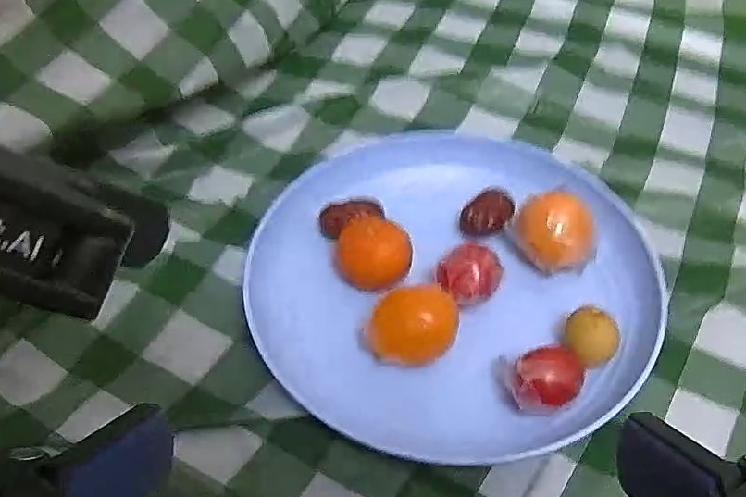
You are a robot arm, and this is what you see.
* **the orange fruit located at (373,252) width across:** 37 mm
* **the plastic-wrapped red fruit located at (471,272) camera depth:** 319 mm
* **camera range to the small yellow fruit located at (589,331):** 301 mm
